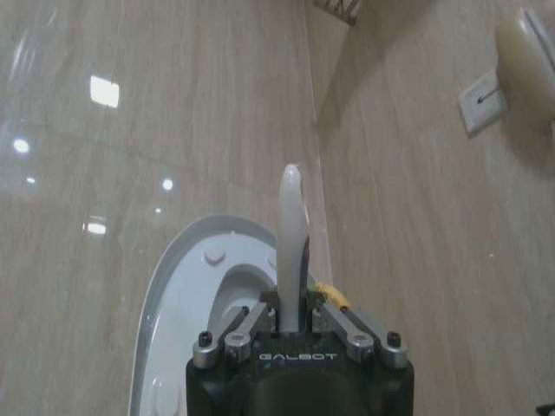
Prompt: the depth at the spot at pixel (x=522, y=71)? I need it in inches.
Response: 21 inches

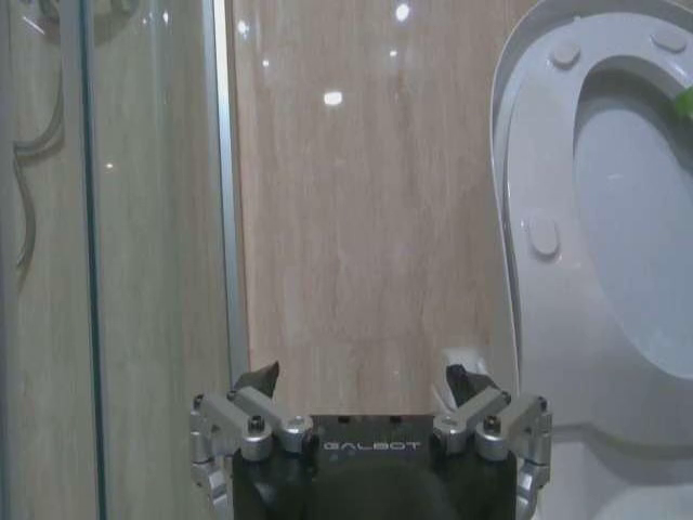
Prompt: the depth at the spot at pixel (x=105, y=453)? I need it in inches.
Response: 13 inches

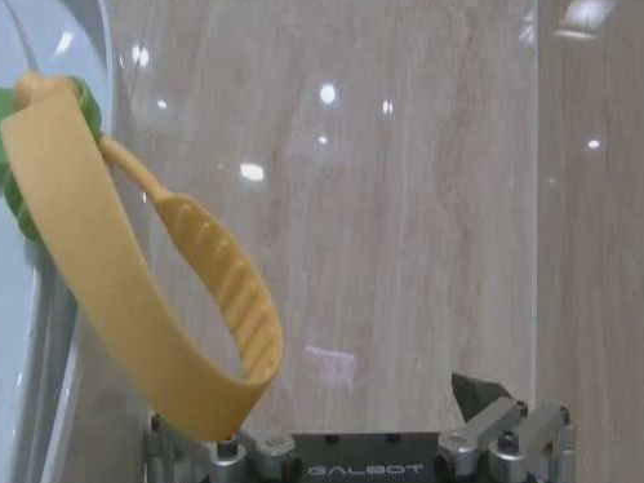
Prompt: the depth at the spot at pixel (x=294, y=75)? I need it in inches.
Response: 20 inches

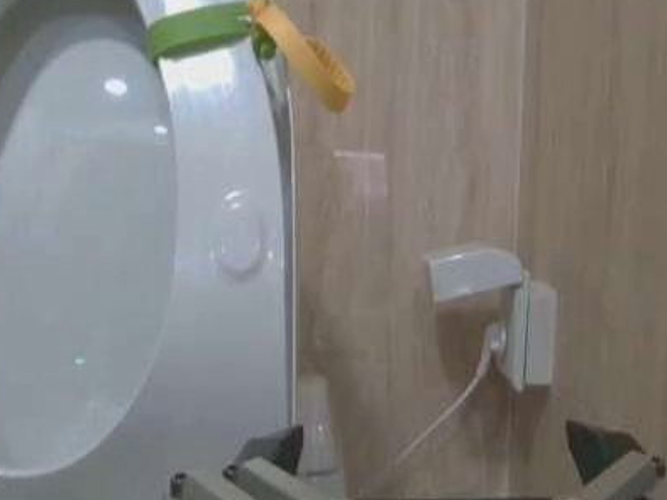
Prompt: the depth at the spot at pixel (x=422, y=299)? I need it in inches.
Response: 31 inches

